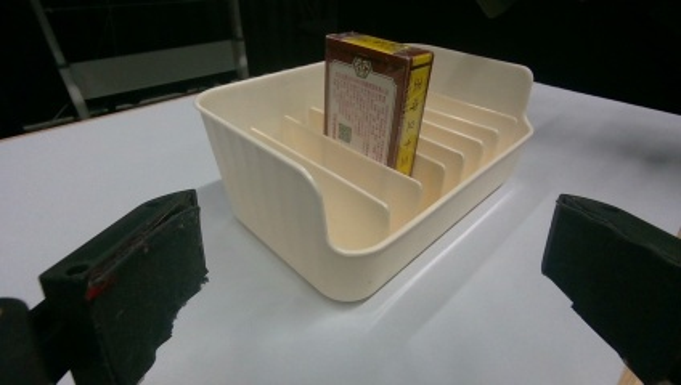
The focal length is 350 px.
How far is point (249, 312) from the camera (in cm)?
19.6
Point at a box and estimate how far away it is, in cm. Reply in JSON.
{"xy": [373, 97], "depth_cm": 20.0}
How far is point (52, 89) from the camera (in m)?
1.32
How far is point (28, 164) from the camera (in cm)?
31.7
